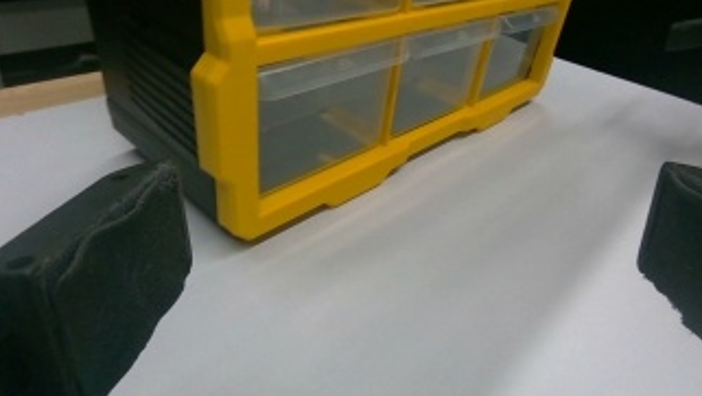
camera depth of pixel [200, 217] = 30.3 centimetres
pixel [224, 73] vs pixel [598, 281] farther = Pixel [598, 281]
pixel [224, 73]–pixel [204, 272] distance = 11.3 centimetres
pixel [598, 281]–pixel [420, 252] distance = 11.2 centimetres
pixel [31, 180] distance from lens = 32.1 centimetres
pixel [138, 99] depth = 28.8 centimetres
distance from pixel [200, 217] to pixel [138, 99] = 7.9 centimetres
